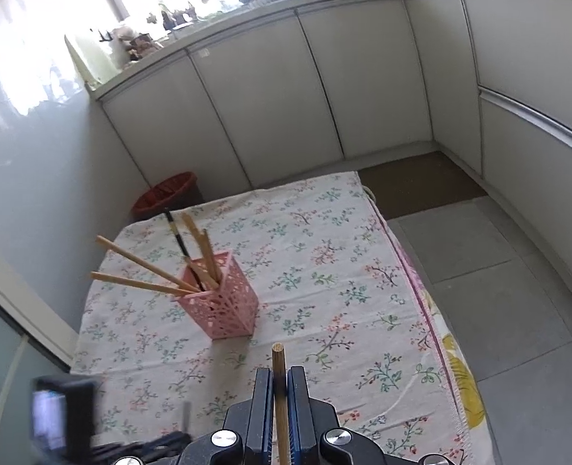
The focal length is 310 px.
[request] Give an estimate of the distance between the surface at x=384, y=192 and the surface at x=321, y=294. Give it in metres. Tell me briefly.
[reply] Just about 0.833 meters.
[request] Say which is more distant from the camera: the surface at x=278, y=51 or the surface at x=250, y=443. Tell me briefly.
[reply] I'd go with the surface at x=278, y=51.
[request] From where this photo was taken, how far away is the surface at x=449, y=157? Give it in metres. Tell me briefly.
[reply] Maybe 1.178 meters.
[request] Who is nearer to the camera, the surface at x=387, y=149 or the surface at x=516, y=272? Tell me briefly.
[reply] The surface at x=516, y=272, by the look of it.
[request] Where along the depth axis is the surface at x=384, y=192, counting from the camera? Give it in metres. Tell me briefly.
[reply] That's 1.156 meters.
[request] Tell me the distance from the camera to the surface at x=321, y=294. Give it in metres. Tell me briefly.
[reply] The surface at x=321, y=294 sits about 0.430 meters away.
